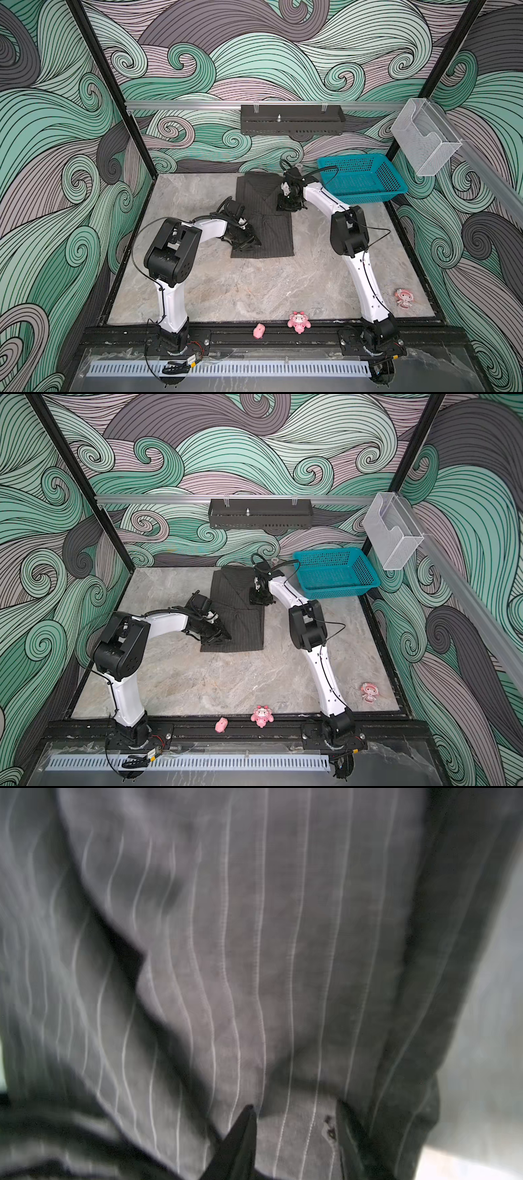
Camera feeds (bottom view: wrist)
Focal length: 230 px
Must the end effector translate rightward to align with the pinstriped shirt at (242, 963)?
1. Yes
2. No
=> 2.
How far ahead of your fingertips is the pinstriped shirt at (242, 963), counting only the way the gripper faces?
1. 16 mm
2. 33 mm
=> 1.
